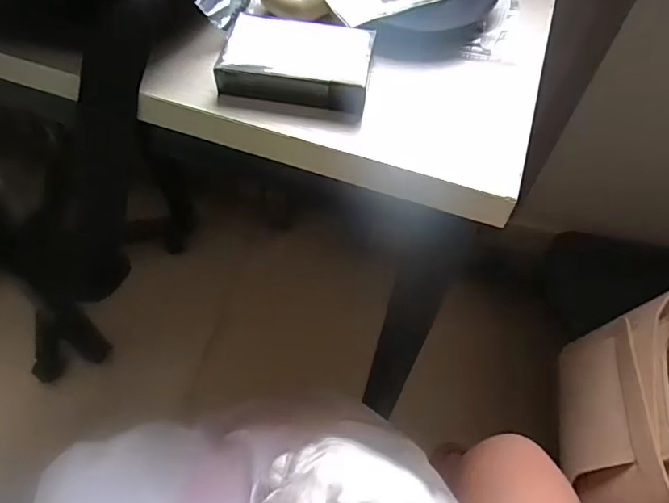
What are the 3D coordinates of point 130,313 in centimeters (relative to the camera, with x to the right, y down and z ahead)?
(-41.9, 12.7, 102.0)

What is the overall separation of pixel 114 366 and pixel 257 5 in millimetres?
856

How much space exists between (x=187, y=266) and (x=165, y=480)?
75.9cm

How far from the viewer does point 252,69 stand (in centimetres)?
29.0

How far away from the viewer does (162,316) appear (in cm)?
104.8

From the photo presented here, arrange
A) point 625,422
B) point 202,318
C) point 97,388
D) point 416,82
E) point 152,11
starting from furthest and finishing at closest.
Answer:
1. point 202,318
2. point 97,388
3. point 625,422
4. point 416,82
5. point 152,11

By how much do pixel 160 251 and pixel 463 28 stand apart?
872 millimetres

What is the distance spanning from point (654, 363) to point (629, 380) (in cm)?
3.2

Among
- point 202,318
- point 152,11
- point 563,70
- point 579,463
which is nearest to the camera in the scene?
point 152,11

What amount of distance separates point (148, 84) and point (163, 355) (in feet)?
2.772

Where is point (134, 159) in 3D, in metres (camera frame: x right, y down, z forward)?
(-0.411, -0.189, 1.015)

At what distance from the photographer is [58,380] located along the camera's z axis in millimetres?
944

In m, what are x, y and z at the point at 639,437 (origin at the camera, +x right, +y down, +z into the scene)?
(0.301, 0.183, 0.490)

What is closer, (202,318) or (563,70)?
(563,70)

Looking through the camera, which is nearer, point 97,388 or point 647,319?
point 647,319

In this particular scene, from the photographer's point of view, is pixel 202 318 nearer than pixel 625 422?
No

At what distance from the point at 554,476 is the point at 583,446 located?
0.502ft

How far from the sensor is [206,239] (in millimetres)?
1094

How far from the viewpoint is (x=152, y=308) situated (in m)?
1.041

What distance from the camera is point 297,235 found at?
1080mm

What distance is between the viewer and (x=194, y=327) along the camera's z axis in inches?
42.14

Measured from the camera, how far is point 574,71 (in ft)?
2.608

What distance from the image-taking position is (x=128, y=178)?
3.332 ft
